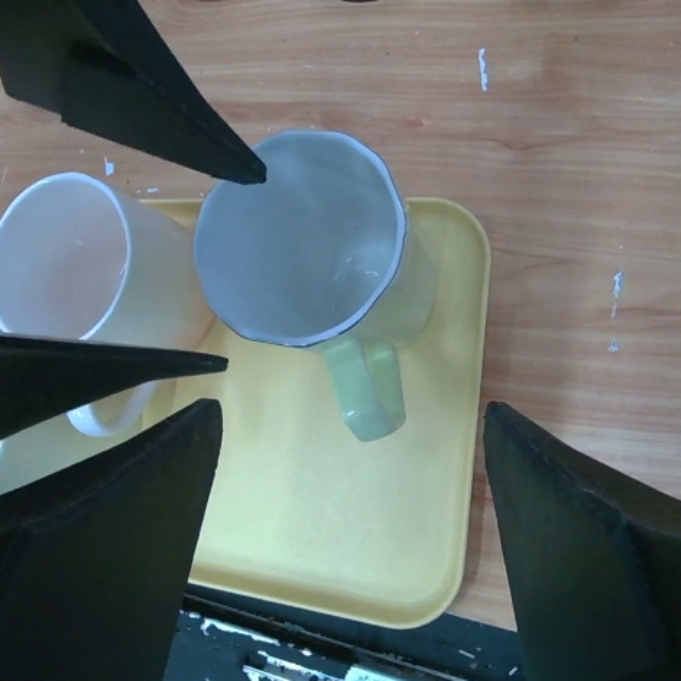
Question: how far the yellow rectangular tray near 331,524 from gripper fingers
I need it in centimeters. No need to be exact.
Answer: 17 centimeters

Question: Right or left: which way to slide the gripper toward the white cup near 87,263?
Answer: Left

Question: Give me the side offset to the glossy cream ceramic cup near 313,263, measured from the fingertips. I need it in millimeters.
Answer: Left 25 millimeters

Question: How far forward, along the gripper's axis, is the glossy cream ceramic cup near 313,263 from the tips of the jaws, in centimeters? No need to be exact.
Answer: 13 centimeters

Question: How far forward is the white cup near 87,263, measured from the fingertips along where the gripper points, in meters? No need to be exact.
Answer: 0.17 meters

